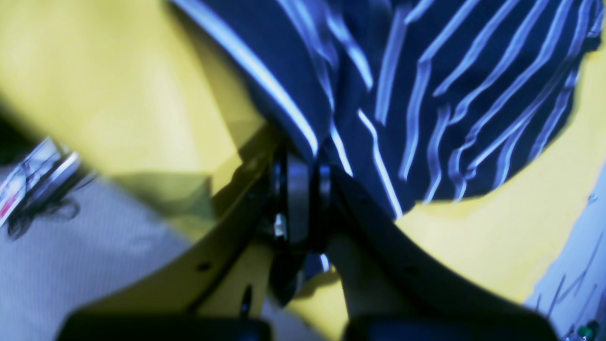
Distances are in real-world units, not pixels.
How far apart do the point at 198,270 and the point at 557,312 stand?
1.867ft

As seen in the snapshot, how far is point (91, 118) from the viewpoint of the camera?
11.0 centimetres

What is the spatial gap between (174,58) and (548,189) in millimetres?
396

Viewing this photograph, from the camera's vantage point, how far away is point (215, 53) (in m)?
0.111

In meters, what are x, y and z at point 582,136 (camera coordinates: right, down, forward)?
(0.341, -0.042, 0.312)

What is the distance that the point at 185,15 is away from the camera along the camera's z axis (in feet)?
0.359

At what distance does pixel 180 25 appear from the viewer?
4.34 inches

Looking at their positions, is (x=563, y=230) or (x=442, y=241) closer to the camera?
(x=442, y=241)

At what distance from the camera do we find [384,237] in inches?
2.61

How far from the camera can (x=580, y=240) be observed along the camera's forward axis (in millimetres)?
378

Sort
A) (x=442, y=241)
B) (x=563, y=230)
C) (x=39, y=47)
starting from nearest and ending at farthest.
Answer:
(x=39, y=47) → (x=442, y=241) → (x=563, y=230)

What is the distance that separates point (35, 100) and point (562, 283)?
0.595 metres

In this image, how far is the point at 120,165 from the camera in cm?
11.7

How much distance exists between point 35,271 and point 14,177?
0.042m

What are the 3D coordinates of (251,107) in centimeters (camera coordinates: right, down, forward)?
(-2.4, -2.9, 12.1)

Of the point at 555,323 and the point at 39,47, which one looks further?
the point at 555,323

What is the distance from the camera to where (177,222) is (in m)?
0.132

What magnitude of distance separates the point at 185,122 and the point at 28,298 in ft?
0.338

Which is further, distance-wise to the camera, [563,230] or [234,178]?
[563,230]

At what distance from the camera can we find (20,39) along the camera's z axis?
97 millimetres

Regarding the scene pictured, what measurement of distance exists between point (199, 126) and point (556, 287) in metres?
0.519

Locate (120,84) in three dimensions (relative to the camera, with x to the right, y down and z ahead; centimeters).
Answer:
(-7.7, -3.6, 11.1)

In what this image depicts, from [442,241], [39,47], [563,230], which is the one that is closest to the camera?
[39,47]
